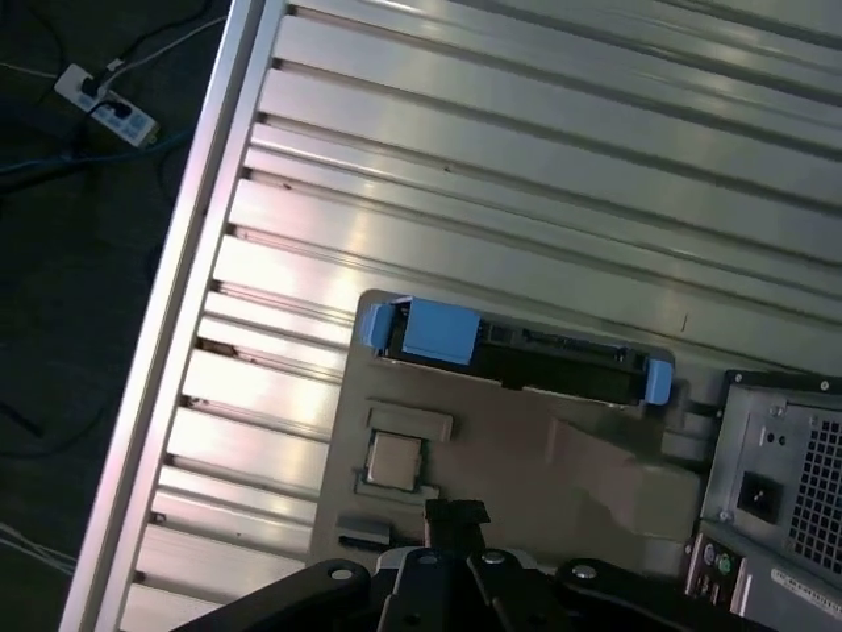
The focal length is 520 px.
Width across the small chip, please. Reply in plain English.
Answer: Looks like 3.3 cm.
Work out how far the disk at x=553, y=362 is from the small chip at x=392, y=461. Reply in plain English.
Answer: Straight line: 16.6 cm.
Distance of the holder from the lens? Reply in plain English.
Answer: Estimated at 34.5 cm.
